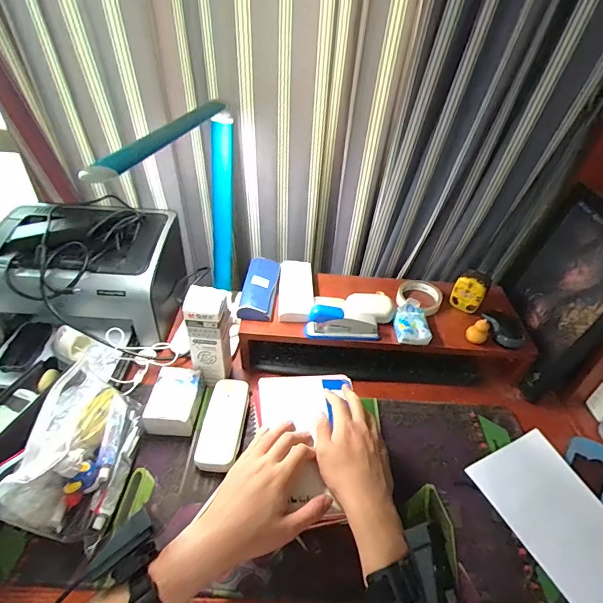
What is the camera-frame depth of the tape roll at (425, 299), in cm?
76.8
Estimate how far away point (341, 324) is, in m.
0.66
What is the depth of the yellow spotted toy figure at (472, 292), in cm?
73.4
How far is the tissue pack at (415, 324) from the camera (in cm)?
69.5
